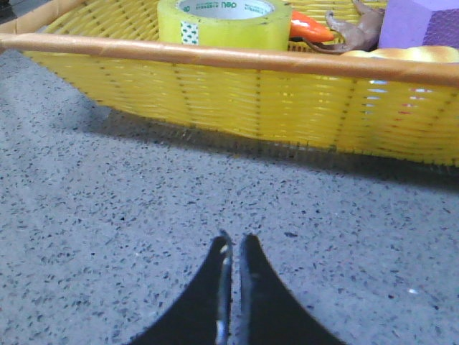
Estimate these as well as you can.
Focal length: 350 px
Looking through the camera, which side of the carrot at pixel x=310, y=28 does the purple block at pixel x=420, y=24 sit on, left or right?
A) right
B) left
A

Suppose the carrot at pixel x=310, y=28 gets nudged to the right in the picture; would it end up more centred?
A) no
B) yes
A

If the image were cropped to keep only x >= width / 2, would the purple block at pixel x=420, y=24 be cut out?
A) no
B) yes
A

